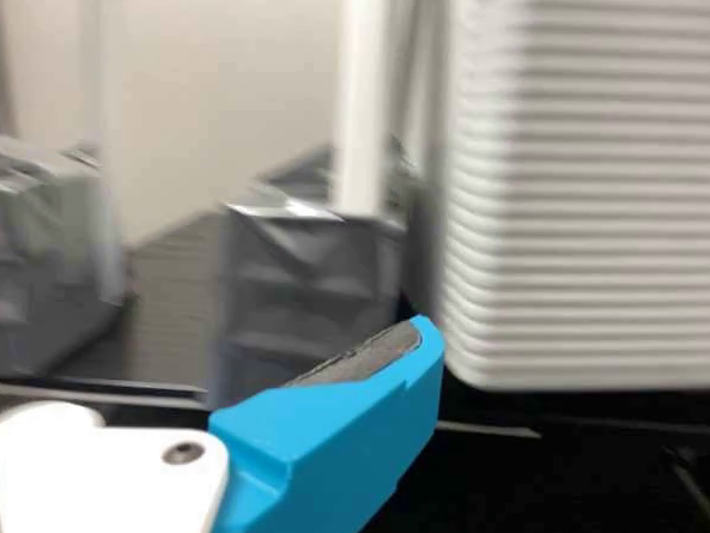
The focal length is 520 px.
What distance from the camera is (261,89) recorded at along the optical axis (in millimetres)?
755

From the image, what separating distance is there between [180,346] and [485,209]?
9.28 inches

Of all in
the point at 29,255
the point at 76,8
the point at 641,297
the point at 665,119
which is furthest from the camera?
the point at 76,8

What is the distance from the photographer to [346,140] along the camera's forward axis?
22.0 centimetres

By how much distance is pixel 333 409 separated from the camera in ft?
0.256

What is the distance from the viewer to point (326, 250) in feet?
0.771

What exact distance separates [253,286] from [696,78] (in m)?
0.195

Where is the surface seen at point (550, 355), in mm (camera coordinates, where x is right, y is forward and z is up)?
(83, 224, -38)

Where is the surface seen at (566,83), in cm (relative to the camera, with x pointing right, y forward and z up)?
(7.7, 19.2, 6.7)

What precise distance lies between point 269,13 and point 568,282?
0.656 m

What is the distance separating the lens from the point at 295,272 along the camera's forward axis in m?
0.240

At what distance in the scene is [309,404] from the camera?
0.259 feet

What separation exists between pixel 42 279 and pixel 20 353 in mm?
43

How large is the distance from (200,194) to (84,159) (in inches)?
17.52

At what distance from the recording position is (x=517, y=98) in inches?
7.63

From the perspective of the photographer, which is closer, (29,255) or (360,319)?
(360,319)

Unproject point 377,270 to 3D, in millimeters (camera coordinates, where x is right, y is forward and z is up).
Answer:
(10, 235, -2)

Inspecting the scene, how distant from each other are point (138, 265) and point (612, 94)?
0.457 meters

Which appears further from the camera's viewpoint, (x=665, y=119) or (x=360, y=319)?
(x=360, y=319)

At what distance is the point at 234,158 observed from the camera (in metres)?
0.793

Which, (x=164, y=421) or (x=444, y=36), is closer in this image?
(x=444, y=36)

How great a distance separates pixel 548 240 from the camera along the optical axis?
0.210 m

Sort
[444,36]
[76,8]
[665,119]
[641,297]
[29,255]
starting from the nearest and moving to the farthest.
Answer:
[665,119]
[641,297]
[444,36]
[29,255]
[76,8]
